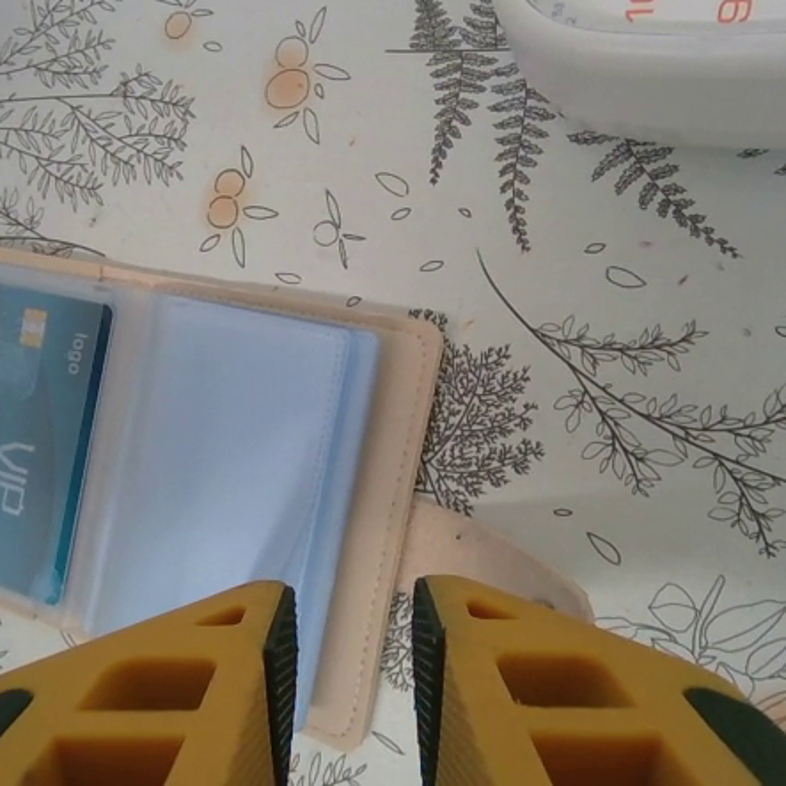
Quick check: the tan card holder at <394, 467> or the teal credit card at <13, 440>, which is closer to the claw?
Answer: The tan card holder
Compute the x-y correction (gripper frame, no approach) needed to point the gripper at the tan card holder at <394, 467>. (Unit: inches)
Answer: Right by 0.4 inches; down by 1.0 inches
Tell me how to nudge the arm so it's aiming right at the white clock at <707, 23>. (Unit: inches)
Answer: Right by 2.4 inches; up by 2.8 inches
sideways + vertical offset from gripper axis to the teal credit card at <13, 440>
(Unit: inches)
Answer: Left by 4.0 inches; down by 1.6 inches
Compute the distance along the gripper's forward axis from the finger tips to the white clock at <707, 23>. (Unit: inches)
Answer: 2.6 inches
